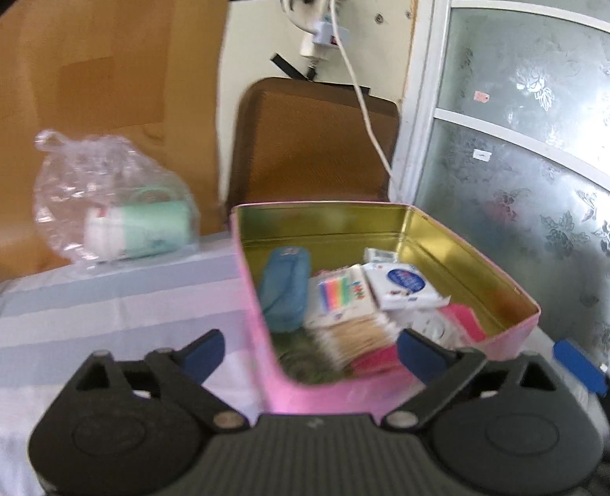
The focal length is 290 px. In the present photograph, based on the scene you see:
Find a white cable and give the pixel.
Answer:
[367,120]

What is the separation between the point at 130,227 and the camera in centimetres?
35.0

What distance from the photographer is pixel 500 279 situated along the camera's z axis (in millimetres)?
307

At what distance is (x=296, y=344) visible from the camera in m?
0.260

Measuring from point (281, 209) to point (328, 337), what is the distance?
221mm

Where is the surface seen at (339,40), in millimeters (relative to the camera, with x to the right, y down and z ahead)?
(49, -316, 360)

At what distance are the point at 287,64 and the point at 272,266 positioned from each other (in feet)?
1.174

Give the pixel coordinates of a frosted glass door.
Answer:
(524,171)

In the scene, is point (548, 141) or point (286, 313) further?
point (548, 141)

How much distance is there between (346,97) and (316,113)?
0.075 m

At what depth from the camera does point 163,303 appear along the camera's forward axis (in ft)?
0.989

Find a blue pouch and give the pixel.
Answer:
(284, 289)

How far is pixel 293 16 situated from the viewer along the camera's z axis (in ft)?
1.279

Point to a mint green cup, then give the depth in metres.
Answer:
(139, 230), 0.356 metres

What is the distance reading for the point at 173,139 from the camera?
414 mm

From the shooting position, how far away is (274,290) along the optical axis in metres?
0.295

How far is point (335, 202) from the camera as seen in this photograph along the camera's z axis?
0.447m

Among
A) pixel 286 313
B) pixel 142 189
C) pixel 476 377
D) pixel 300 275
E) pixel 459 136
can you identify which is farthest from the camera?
pixel 459 136

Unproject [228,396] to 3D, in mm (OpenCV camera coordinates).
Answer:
(-63, 119, 210)

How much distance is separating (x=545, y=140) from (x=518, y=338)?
350 millimetres

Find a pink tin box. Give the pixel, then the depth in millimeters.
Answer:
(504, 340), 212 millimeters

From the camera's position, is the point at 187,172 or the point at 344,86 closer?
the point at 187,172
